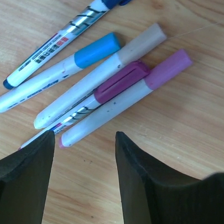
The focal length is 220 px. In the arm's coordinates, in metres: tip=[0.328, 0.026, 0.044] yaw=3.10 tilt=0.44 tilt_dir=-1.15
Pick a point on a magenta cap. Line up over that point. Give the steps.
Magenta cap: at (122, 80)
Spot straight below the gripper: (90, 121)
Error right in the picture ≈ 0.022 m
Error up in the picture ≈ 0.036 m
Picture right, in the arm's axes = (cos(yaw), sin(yaw)) = (cos(3.10), sin(3.10)) = (-0.999, 0.042)
Picture up, in the arm's axes = (-sin(yaw), cos(yaw)) = (-0.042, -0.999)
Move = error right · picture right + error up · picture up = 0.022 · (-0.999, 0.042) + 0.036 · (-0.042, -0.999) = (-0.023, -0.035) m
Target = tip + move = (0.328, 0.026) + (-0.023, -0.035) = (0.305, -0.009) m
Length of the move = √((-0.023)² + (-0.035)²) = 0.042 m
Lined up before the move (within 0.02 m)? 0.042 ≥ 0.02, so no
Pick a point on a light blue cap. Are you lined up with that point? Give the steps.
Light blue cap: at (96, 50)
Spot straight below the gripper: (90, 121)
Error right in the picture ≈ 0.004 m
Error up in the picture ≈ 0.056 m
Picture right, in the arm's axes = (cos(yaw), sin(yaw)) = (cos(3.10), sin(3.10)) = (-0.999, 0.042)
Picture up, in the arm's axes = (-sin(yaw), cos(yaw)) = (-0.042, -0.999)
Move = error right · picture right + error up · picture up = 0.004 · (-0.999, 0.042) + 0.056 · (-0.042, -0.999) = (-0.006, -0.056) m
Target = tip + move = (0.328, 0.026) + (-0.006, -0.056) = (0.322, -0.030) m
Length of the move = √((-0.006)² + (-0.056)²) = 0.056 m
Lined up (within 0.02 m)? 0.056 ≥ 0.02, so no
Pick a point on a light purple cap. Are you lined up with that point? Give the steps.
Light purple cap: at (168, 68)
Spot straight below the gripper: (90, 121)
Error right in the picture ≈ 0.050 m
Error up in the picture ≈ 0.046 m
Picture right, in the arm's axes = (cos(yaw), sin(yaw)) = (cos(3.10), sin(3.10)) = (-0.999, 0.042)
Picture up, in the arm's axes = (-sin(yaw), cos(yaw)) = (-0.042, -0.999)
Move = error right · picture right + error up · picture up = 0.050 · (-0.999, 0.042) + 0.046 · (-0.042, -0.999) = (-0.052, -0.044) m
Target = tip + move = (0.328, 0.026) + (-0.052, -0.044) = (0.276, -0.018) m
Length of the move = √((-0.052)² + (-0.044)²) = 0.068 m
Lined up (within 0.02 m)? 0.068 ≥ 0.02, so no
